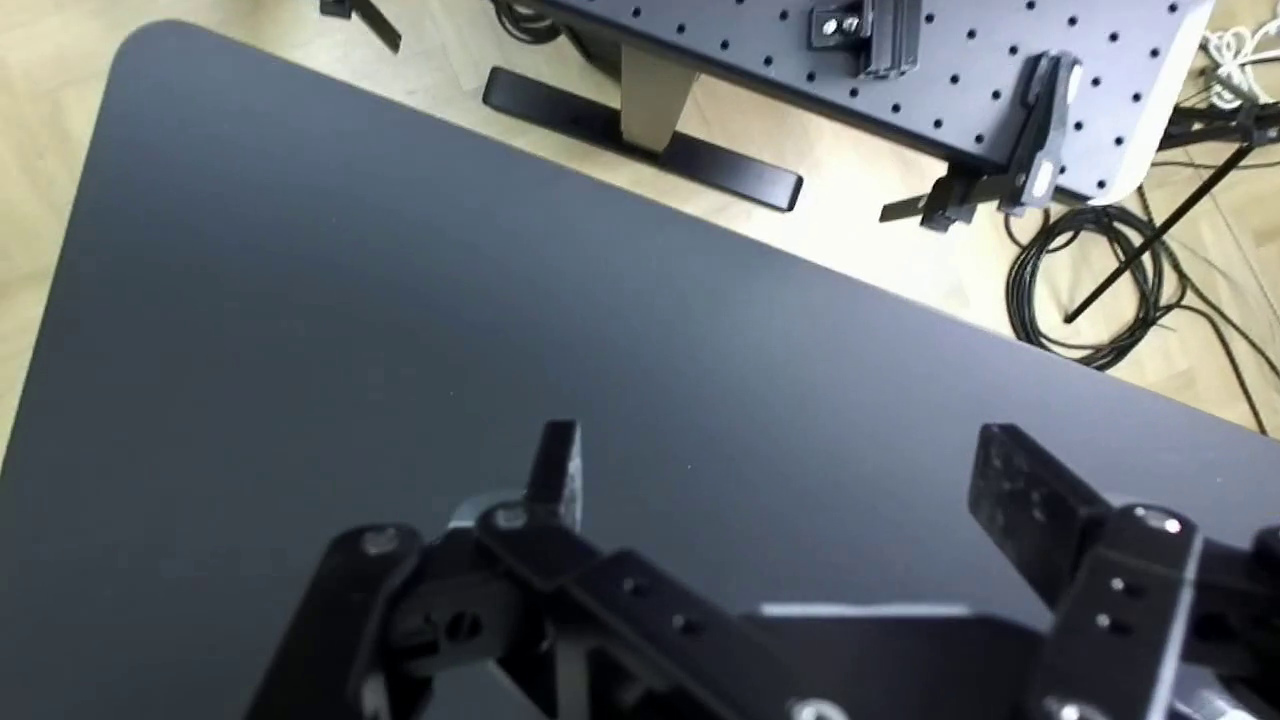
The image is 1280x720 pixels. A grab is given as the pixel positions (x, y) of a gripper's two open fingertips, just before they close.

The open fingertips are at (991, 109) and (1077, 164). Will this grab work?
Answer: Yes

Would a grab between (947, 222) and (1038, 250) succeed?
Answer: No

